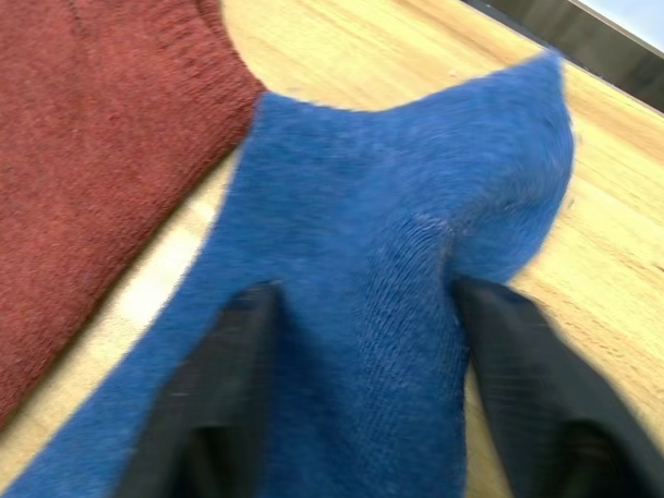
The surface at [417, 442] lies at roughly 8 centimetres from the camera.
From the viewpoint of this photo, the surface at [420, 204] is 9 centimetres away.
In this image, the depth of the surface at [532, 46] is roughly 13 centimetres.
